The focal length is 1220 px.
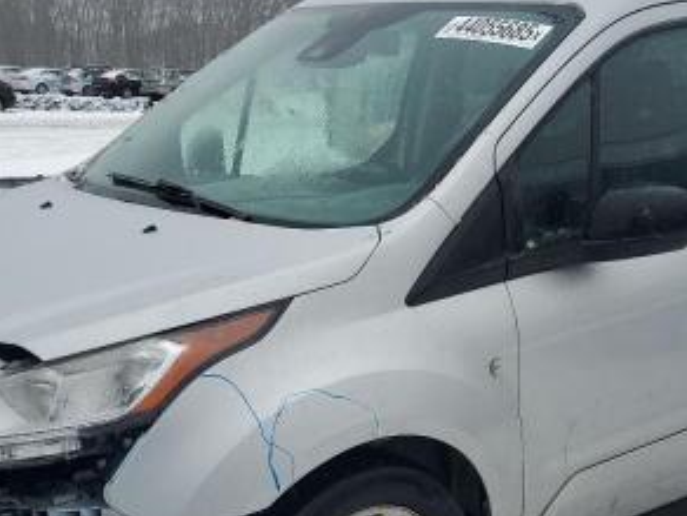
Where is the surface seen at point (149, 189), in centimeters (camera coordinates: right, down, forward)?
(-58, -20, 374)

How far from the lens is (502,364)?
3.16 meters

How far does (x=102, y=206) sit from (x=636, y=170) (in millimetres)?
1557

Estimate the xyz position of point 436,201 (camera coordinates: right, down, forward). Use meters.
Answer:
(0.24, -0.14, 3.13)

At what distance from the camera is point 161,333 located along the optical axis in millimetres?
2769

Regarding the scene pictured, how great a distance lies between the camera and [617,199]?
3202mm

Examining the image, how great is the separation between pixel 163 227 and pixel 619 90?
4.42 feet

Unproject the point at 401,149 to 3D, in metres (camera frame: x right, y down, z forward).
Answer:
(0.16, -0.30, 3.38)

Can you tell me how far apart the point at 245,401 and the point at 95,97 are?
150ft

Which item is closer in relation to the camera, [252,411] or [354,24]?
[252,411]

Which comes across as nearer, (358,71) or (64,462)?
(64,462)

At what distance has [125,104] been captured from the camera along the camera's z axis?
42683mm

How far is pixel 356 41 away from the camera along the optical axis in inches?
157

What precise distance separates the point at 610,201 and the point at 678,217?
0.20 meters

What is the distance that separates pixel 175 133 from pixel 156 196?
539mm

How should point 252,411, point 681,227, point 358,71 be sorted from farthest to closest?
point 358,71 → point 681,227 → point 252,411

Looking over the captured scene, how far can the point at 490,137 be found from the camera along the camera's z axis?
3227 millimetres

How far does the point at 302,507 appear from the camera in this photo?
2866mm

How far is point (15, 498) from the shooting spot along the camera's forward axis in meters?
2.74

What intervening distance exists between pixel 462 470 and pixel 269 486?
0.70m

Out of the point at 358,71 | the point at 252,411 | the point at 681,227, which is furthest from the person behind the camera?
the point at 358,71

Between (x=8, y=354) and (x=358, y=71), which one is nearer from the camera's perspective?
(x=8, y=354)

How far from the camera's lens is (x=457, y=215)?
10.2 ft
